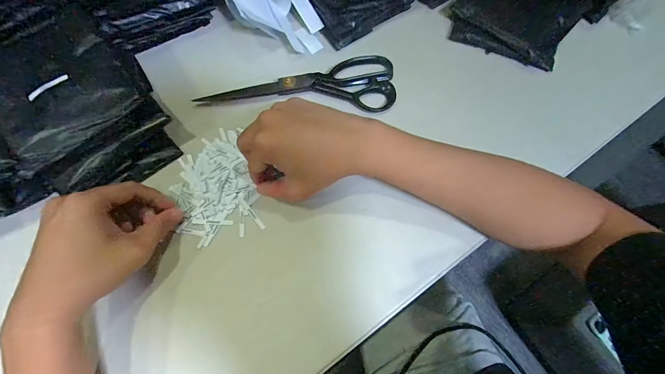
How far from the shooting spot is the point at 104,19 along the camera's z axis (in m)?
0.32

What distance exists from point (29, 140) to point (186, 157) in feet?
0.45

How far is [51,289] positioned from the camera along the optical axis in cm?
22.9

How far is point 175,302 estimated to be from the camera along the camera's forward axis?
1.007ft

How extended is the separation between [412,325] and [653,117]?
386mm

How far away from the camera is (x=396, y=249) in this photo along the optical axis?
0.32 m

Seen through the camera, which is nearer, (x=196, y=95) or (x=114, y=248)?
(x=114, y=248)

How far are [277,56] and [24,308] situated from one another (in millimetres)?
354

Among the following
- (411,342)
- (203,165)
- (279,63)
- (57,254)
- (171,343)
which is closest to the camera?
(57,254)

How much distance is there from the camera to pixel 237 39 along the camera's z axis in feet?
1.33

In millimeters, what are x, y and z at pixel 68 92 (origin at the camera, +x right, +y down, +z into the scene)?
(-264, -95, 303)

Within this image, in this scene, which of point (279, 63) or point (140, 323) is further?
point (279, 63)

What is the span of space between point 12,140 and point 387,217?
374 millimetres

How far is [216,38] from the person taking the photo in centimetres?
40.5

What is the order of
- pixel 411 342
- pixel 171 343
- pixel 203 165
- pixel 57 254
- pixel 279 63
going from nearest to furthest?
1. pixel 57 254
2. pixel 171 343
3. pixel 203 165
4. pixel 279 63
5. pixel 411 342

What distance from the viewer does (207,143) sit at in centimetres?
36.3

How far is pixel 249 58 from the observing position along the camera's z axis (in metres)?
0.40

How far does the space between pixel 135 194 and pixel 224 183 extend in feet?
0.28

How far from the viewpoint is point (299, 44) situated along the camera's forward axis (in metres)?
0.40

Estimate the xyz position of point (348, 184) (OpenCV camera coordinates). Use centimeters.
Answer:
(1.8, -0.3, 34.0)

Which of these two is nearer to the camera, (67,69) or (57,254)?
(57,254)

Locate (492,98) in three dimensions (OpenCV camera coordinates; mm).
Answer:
(250, -138, 472)

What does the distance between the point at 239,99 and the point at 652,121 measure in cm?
46.0
